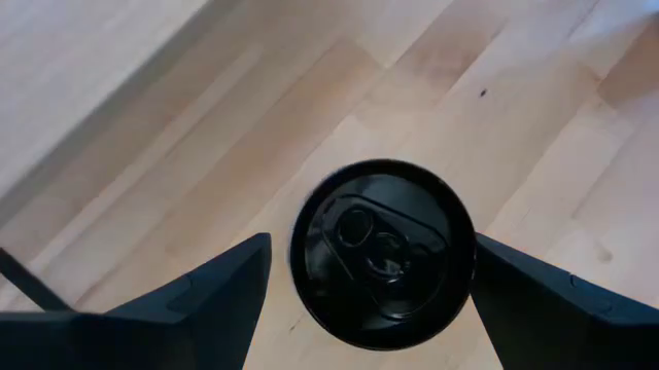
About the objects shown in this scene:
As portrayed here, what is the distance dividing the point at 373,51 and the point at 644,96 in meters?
0.236

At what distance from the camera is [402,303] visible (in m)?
0.099

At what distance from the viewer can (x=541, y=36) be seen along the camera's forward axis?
0.280 metres

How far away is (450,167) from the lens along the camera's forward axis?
0.855ft

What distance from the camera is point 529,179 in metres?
0.265

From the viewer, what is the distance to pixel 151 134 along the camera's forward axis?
0.245m

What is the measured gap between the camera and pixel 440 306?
0.323ft

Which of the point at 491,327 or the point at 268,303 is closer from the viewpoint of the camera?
the point at 491,327

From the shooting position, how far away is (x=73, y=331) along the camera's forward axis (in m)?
0.036

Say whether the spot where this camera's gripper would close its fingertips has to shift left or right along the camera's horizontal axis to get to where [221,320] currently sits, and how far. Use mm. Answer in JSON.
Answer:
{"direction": "left", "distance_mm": 34}

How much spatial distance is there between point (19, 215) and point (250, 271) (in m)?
0.247

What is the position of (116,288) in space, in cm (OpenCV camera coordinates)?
(-15.1, 7.0, 23.2)

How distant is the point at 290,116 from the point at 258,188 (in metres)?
0.060

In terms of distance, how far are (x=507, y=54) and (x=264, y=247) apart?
0.275 metres

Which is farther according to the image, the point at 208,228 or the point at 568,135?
the point at 568,135

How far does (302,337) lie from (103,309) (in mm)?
140

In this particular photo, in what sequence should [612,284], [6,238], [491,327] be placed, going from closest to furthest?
[491,327]
[6,238]
[612,284]

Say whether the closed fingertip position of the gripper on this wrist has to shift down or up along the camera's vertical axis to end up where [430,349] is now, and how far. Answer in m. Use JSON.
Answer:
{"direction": "down", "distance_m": 0.100}

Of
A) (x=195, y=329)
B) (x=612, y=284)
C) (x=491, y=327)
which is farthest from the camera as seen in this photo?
(x=612, y=284)

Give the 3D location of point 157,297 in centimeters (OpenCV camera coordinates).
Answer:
(-3.4, 2.1, 6.4)

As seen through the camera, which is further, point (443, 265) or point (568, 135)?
point (568, 135)

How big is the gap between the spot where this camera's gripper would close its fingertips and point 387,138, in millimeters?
164

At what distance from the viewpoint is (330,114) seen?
0.844 ft

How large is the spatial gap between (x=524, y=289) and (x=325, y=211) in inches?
2.19

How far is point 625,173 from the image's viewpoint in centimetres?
27.3

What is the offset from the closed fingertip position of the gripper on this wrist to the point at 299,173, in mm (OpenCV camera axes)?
(-35, -31, 141)

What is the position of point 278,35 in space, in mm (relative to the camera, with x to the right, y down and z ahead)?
(-42, -121, 261)
